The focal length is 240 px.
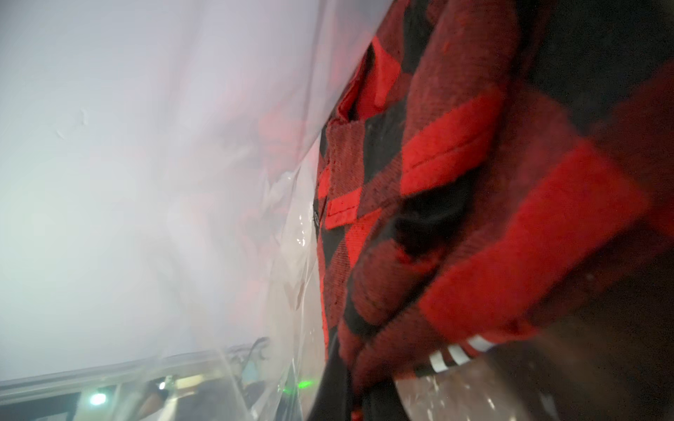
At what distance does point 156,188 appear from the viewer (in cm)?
46.8

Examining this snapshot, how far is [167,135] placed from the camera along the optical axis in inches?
17.39

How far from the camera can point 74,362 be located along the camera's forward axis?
528mm

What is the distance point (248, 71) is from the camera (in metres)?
0.44

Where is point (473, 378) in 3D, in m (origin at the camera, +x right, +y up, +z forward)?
(0.061, -0.072, 0.107)

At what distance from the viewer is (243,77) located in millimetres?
445

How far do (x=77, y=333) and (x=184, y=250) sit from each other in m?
0.28

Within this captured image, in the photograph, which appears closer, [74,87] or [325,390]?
[325,390]

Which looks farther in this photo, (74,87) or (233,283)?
(233,283)

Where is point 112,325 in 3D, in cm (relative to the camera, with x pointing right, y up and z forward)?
(-51.5, -24.5, 53.5)

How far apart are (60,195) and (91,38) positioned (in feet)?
0.85

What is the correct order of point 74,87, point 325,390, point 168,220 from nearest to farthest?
point 325,390
point 74,87
point 168,220

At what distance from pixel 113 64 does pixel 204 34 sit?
0.15 m

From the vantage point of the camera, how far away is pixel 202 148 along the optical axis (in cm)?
46.8

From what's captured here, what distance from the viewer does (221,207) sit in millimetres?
524

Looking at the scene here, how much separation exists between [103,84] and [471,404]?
0.60 meters

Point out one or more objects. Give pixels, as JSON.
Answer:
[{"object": "red-and-black plaid shirt", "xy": [473, 189]}]

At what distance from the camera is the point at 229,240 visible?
1.822ft
